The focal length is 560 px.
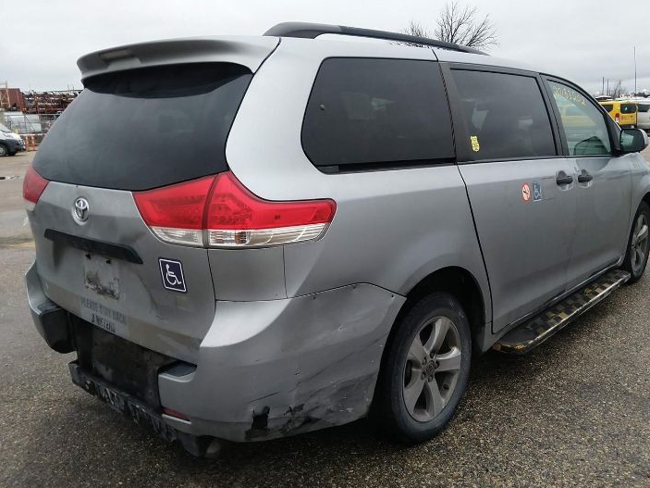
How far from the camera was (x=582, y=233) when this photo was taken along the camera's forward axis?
351cm

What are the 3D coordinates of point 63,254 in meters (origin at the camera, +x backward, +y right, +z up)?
(-2.46, -1.14, -0.04)

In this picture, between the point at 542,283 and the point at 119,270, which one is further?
the point at 542,283

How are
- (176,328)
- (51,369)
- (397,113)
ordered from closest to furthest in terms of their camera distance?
(176,328) → (397,113) → (51,369)

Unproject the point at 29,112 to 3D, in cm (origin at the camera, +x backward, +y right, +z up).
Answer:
(-5125, -2671, 1187)

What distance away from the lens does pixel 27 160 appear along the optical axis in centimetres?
2474

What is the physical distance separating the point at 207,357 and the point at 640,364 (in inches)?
108

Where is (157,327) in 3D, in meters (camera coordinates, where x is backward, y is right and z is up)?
(-2.06, -0.61, -0.31)

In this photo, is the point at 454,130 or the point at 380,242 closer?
the point at 380,242

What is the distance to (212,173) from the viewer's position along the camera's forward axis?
6.14 ft

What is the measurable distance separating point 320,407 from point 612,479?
1291 mm

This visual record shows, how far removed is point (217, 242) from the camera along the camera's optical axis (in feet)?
6.04

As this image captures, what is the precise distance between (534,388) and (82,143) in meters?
2.62

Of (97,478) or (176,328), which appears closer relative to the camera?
(176,328)

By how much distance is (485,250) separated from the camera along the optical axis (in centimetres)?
267

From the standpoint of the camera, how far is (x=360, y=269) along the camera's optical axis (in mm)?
2065

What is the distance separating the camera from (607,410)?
2.80m

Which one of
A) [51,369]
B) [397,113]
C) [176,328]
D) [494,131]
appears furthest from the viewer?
[51,369]

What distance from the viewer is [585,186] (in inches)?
138

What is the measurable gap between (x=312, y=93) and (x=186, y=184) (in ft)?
1.96

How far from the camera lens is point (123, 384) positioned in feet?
7.64

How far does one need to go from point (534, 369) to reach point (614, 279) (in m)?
1.31

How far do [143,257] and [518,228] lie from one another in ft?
6.17
